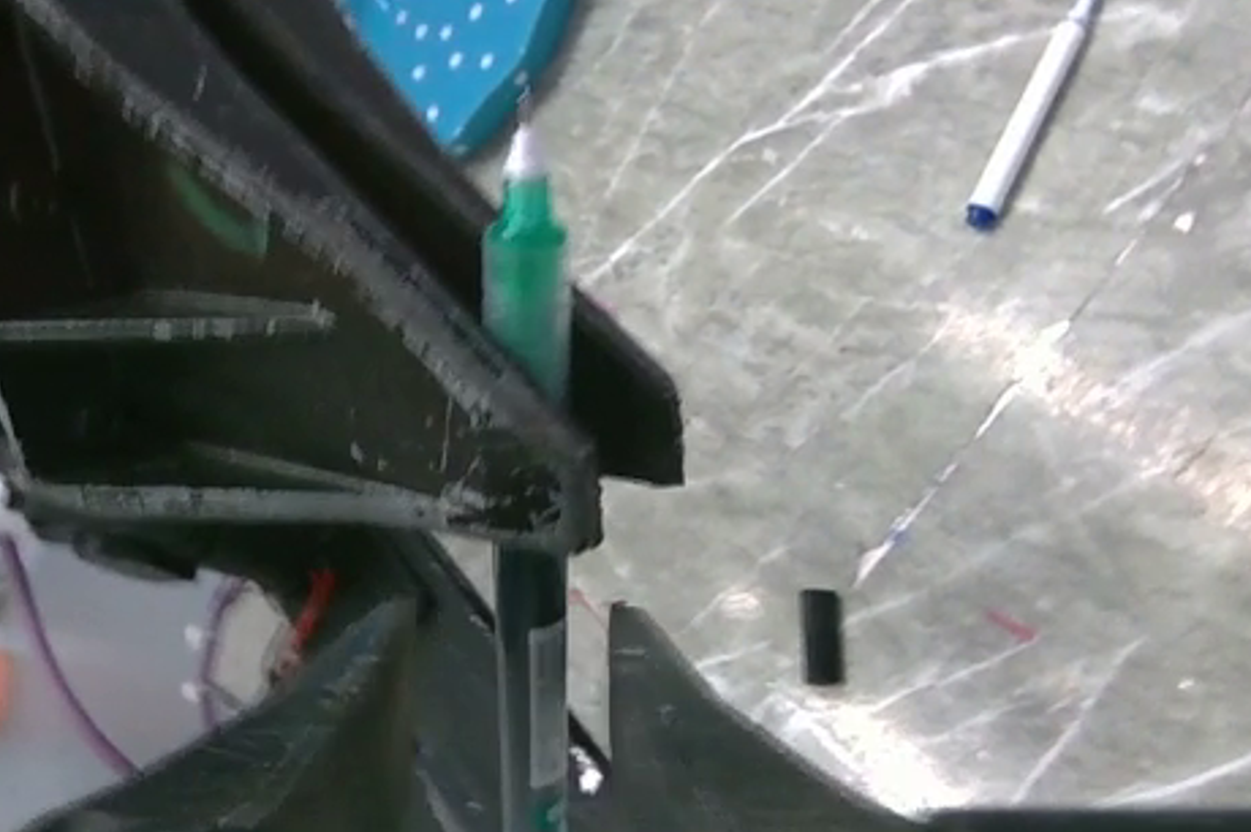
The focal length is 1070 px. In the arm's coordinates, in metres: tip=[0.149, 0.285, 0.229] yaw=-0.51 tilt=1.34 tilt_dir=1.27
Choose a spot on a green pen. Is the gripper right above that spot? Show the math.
Green pen: pixel (528, 297)
Going straight down, the gripper lands at: (1046, 781)
Error right in the picture ≈ 0.035 m, after correcting for the viewing angle (in raw pixels, the point is left of the landing spot)
Error up in the picture ≈ 0.024 m
Picture right, in the arm's axes = (cos(yaw), sin(yaw)) = (cos(-0.51), sin(-0.51)) = (0.873, -0.488)
Picture up, in the arm's axes = (-sin(yaw), cos(yaw)) = (0.488, 0.873)
Move = error right × picture right + error up × picture up = 0.035 × (0.873, -0.488) + 0.024 × (0.488, 0.873) = (0.042, 0.004) m
New position = tip + move = (0.149, 0.285) + (0.042, 0.004) = (0.191, 0.289) m
Distance to move = √(0.042² + 0.004²) = 0.042 m
Lined up (within 0.02 m)? 0.042 ≥ 0.02, so no
